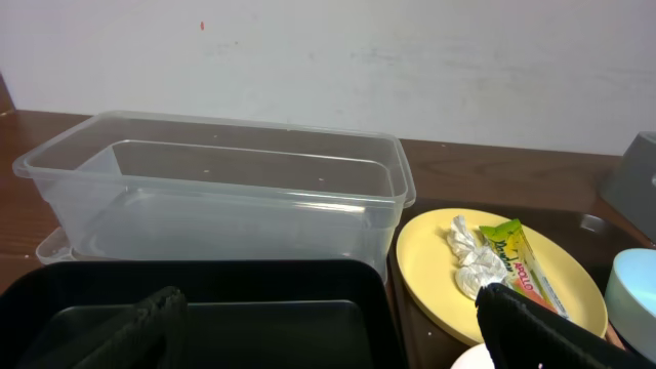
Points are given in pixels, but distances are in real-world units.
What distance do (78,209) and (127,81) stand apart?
367 mm

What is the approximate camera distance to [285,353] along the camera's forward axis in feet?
0.806

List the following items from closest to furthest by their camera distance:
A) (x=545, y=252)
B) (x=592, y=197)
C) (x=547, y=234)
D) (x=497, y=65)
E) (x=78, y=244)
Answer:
1. (x=78, y=244)
2. (x=545, y=252)
3. (x=547, y=234)
4. (x=592, y=197)
5. (x=497, y=65)

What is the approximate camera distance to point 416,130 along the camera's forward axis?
60.6cm

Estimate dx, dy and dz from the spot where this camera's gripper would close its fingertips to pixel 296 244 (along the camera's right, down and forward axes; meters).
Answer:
(-0.028, 0.017, 0.193)

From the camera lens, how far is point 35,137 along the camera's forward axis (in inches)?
19.87

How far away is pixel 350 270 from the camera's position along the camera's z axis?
281 millimetres

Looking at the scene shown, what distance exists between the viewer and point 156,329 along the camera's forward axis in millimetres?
80

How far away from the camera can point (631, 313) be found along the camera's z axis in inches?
10.43

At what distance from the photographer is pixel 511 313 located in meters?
0.077

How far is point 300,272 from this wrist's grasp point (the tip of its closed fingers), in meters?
0.189

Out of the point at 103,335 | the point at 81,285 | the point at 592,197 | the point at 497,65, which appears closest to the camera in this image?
the point at 103,335

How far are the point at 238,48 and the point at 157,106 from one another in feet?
0.591

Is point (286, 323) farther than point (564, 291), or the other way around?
point (564, 291)

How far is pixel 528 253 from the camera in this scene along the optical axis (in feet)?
1.092

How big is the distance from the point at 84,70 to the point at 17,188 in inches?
9.87

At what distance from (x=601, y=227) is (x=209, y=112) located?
23.83 inches

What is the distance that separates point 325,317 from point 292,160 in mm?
174

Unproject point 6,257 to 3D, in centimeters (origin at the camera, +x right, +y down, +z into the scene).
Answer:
(-29.9, 6.7, 30.4)

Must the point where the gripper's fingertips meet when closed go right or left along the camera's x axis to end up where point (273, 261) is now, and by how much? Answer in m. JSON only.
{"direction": "left", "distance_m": 0.046}

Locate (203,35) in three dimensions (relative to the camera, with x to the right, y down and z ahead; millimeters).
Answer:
(-200, -236, 520)

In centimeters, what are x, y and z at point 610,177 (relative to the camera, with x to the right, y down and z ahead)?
(40.3, -1.1, 47.5)

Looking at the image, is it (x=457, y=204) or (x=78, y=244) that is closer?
(x=78, y=244)

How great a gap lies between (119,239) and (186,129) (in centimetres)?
13.3

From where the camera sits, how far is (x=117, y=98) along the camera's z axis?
57.1cm

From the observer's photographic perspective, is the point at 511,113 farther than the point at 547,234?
Yes

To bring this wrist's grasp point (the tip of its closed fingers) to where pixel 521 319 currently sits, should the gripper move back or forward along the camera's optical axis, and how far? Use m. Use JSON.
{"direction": "back", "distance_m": 0.022}
